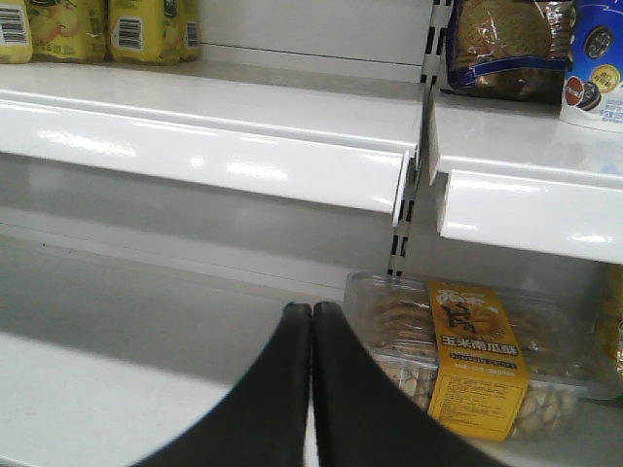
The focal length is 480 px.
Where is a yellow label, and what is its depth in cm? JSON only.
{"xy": [481, 386], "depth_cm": 40.7}
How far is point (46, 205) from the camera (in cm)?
73.8
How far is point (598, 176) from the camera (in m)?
0.194
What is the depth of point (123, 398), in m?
0.472
